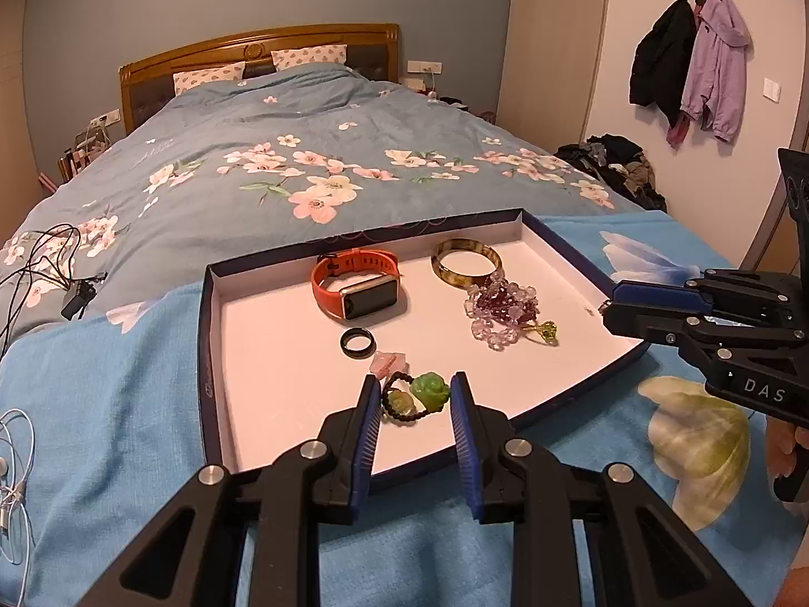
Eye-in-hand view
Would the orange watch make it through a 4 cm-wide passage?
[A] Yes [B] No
B
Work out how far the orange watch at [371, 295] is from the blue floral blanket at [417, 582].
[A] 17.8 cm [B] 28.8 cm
A
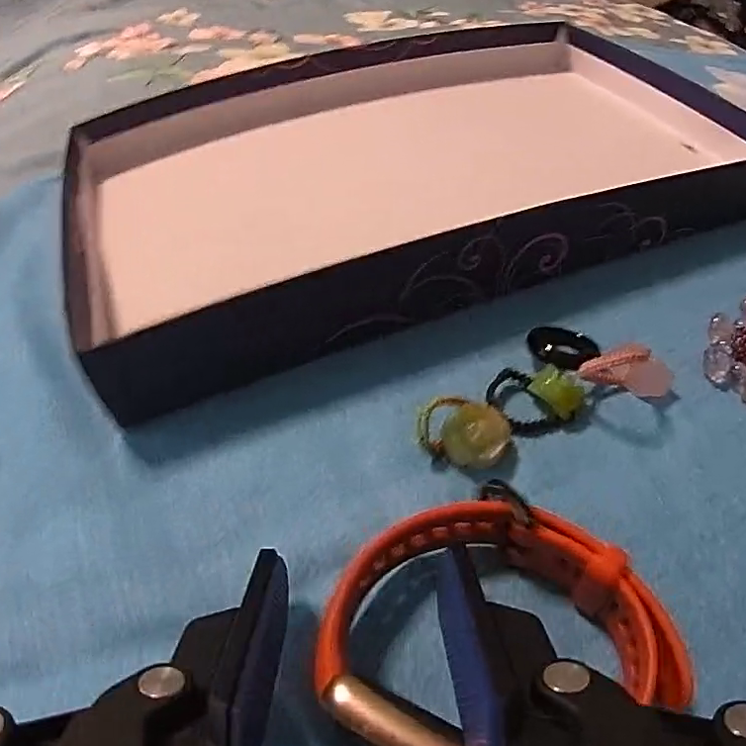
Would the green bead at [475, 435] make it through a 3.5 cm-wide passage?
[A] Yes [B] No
A
